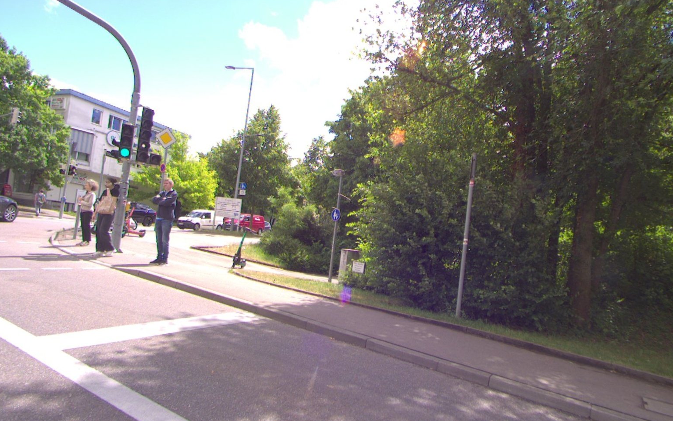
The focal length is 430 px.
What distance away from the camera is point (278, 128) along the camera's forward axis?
95.0ft

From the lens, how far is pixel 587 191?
8266 mm

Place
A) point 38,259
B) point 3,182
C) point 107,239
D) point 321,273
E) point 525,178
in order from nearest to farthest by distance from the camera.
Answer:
1. point 525,178
2. point 38,259
3. point 107,239
4. point 321,273
5. point 3,182

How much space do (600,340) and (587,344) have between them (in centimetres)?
109

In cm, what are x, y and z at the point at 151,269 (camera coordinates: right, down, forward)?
(-385, 119, 909)

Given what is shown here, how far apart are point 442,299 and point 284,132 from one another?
75.3 ft

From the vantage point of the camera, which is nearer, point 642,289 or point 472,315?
point 472,315

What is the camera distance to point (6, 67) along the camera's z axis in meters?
31.9

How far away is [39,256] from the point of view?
940 cm

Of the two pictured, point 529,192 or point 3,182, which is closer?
point 529,192

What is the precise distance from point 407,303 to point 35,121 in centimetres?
3503

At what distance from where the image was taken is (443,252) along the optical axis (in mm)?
8945

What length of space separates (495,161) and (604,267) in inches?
132

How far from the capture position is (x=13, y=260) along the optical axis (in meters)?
8.48

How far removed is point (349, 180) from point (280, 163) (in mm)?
6161

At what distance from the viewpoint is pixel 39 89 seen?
34209mm

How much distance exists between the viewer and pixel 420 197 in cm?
932

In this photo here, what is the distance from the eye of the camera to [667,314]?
32.0ft

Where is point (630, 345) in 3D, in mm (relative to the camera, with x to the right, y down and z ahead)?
(5811, 2565, 8149)

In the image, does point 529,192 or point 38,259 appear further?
point 38,259

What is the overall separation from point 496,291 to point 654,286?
511 centimetres

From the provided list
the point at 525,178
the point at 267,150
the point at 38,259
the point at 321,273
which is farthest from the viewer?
the point at 267,150

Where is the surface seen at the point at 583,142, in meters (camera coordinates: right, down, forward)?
(4.17, -1.10, 7.13)
